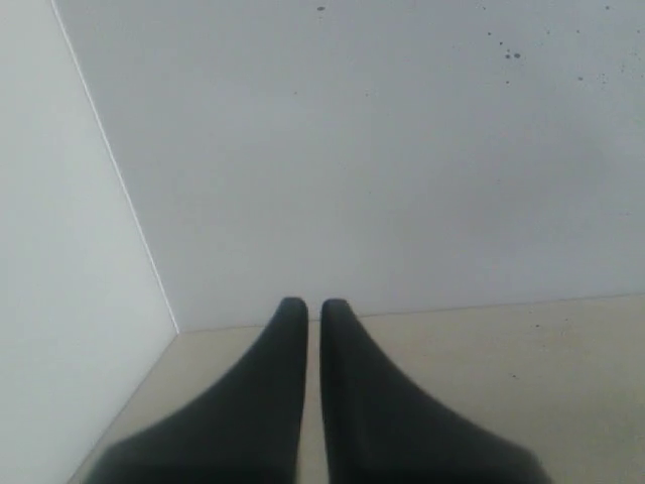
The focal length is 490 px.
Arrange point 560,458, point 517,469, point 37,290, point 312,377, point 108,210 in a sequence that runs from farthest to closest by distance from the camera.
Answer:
point 108,210, point 37,290, point 560,458, point 312,377, point 517,469

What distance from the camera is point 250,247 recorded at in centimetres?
68.9

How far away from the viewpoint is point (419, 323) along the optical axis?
0.674 m

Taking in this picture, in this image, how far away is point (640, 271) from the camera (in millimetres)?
611

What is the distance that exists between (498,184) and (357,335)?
0.541 metres

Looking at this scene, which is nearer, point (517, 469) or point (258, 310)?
point (517, 469)

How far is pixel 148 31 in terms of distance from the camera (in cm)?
58.3

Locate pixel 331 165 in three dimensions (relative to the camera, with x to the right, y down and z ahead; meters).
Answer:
(0.013, -0.067, 0.616)

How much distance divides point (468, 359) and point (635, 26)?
39.2 centimetres

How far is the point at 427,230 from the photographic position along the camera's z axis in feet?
2.078

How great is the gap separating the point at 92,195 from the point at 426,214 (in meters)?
0.416

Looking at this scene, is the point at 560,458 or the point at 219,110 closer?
the point at 560,458

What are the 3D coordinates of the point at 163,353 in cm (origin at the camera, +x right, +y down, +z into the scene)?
(-23.2, 19.8, 73.8)

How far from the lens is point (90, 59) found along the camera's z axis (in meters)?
0.610

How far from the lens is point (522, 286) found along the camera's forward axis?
2.128 ft

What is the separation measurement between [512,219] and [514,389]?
19.9 cm

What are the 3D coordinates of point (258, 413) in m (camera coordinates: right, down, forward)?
(-0.008, 0.026, 0.066)

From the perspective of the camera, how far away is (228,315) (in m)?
0.751

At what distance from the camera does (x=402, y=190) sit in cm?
61.5

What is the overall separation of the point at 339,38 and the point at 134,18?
0.787 feet

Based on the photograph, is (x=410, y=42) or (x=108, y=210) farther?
(x=108, y=210)

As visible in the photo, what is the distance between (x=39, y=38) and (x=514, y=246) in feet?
1.987

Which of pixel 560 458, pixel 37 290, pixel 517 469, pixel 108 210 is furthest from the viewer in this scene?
pixel 108 210
